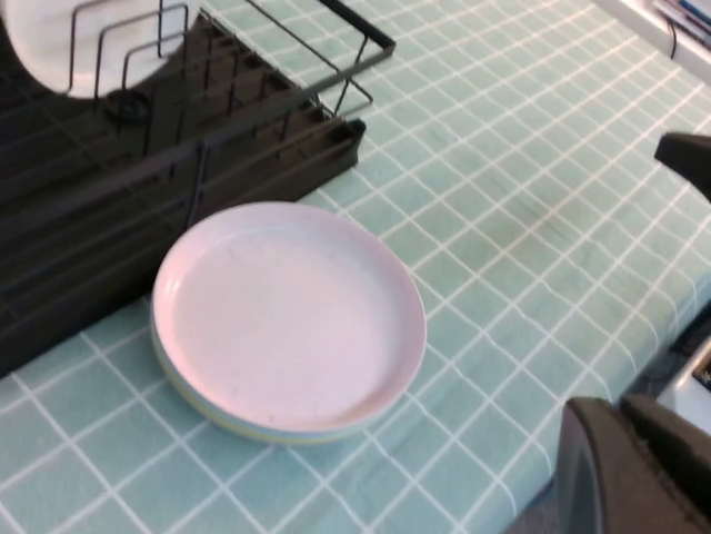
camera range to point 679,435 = 9.8cm
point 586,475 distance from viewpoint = 10.0cm
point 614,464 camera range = 9.0cm
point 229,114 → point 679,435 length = 58.5cm
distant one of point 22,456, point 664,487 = point 22,456
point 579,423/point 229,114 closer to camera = point 579,423
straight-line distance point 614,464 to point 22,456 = 39.1cm
